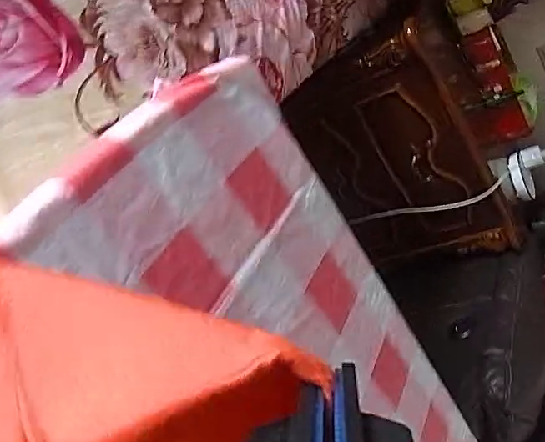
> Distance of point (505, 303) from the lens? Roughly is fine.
970 millimeters
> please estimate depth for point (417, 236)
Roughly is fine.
1176 millimeters
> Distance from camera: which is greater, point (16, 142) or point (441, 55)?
point (441, 55)
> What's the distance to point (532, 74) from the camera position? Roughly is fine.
1251 millimeters
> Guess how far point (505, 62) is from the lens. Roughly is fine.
1097 millimeters
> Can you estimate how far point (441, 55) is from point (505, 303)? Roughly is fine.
525 millimeters
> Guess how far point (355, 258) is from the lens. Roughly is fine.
494 millimeters
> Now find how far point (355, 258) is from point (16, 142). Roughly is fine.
331 millimeters
